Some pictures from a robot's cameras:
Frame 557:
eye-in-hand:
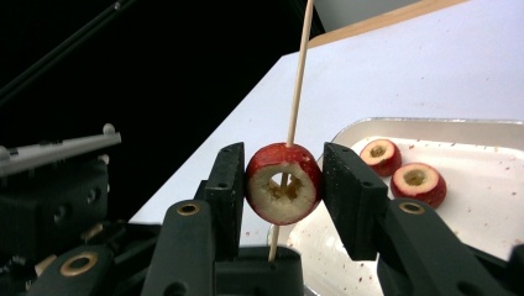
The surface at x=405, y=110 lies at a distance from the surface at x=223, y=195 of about 0.235 m.
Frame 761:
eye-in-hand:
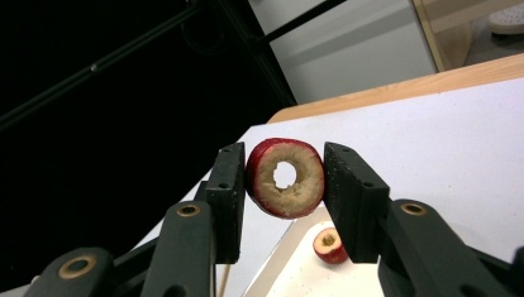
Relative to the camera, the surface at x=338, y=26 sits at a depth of 1.487 m.
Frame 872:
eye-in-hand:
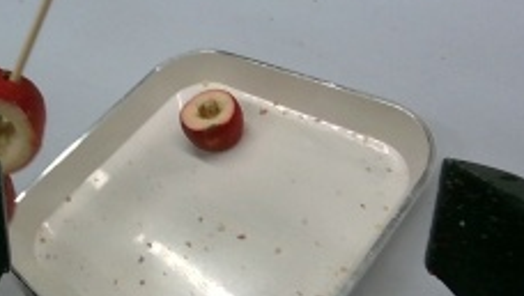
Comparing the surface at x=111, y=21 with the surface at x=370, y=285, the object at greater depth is the surface at x=111, y=21.
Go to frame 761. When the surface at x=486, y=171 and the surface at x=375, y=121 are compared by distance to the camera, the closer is the surface at x=486, y=171.
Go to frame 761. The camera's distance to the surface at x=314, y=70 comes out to 1.732 m.
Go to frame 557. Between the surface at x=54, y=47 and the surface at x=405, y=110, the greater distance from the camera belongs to the surface at x=54, y=47.
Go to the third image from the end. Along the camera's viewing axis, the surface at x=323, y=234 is 0.207 m out.
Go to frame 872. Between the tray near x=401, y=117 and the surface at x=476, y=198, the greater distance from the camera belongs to the tray near x=401, y=117.
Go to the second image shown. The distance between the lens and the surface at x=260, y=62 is 1.549 m.
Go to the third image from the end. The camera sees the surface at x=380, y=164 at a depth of 0.198 m.
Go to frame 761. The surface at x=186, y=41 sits 1.356 m from the camera.
